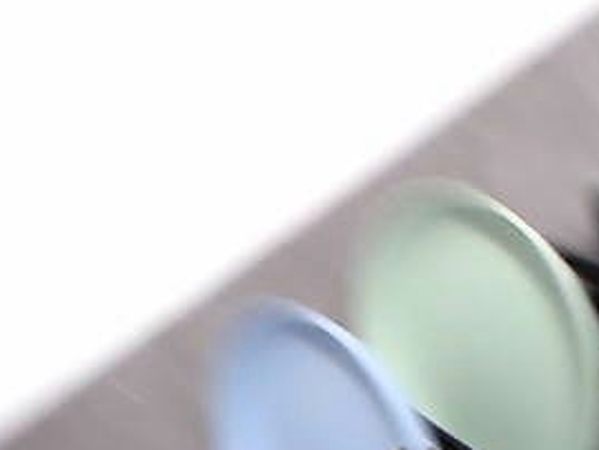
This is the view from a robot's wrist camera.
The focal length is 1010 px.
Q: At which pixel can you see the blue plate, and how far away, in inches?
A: (295,426), 23 inches
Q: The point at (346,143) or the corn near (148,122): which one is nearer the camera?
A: not in this picture
